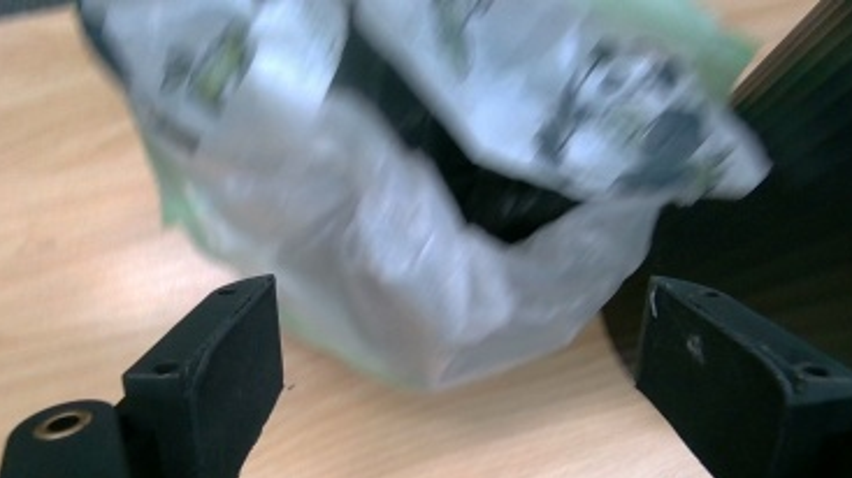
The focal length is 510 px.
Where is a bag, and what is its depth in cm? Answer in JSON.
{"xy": [428, 219], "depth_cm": 18.6}
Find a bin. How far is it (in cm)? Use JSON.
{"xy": [832, 149], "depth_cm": 16.0}
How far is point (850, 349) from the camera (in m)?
0.167
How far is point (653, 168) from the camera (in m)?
0.173
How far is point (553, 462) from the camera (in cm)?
31.3
